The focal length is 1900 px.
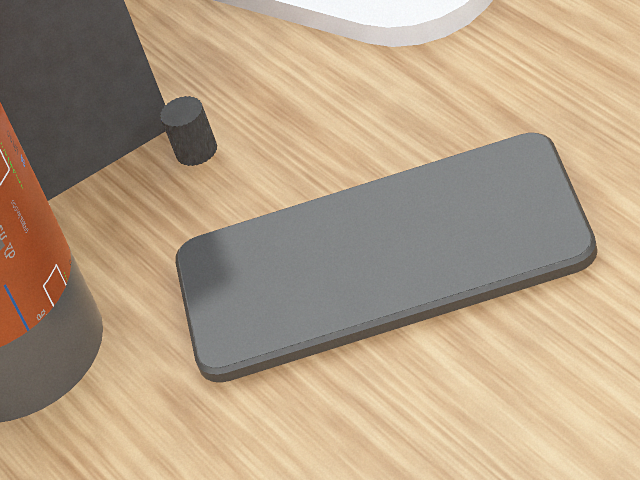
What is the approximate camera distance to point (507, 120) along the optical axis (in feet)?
2.608

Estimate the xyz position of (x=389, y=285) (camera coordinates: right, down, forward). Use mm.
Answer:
(27, 18, 734)

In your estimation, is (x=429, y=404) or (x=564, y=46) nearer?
(x=429, y=404)

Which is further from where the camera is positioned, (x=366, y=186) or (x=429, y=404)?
(x=366, y=186)

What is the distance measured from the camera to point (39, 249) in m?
0.710

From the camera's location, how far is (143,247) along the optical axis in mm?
794

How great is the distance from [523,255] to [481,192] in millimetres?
40

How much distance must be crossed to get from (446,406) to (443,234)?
0.263ft

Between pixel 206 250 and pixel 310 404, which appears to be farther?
pixel 206 250

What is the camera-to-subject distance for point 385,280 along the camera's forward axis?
0.737 meters

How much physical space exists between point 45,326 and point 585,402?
0.206m

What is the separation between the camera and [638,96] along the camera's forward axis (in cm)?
78.6

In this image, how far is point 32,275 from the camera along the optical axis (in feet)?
2.325

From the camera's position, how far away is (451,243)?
742 millimetres

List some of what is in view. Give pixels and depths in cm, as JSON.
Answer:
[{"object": "cap", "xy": [188, 130], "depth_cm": 80.7}]

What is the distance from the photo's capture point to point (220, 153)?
2.700 ft

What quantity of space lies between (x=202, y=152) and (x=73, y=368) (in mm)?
123

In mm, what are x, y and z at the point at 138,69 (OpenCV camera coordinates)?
(-78, -73, 815)
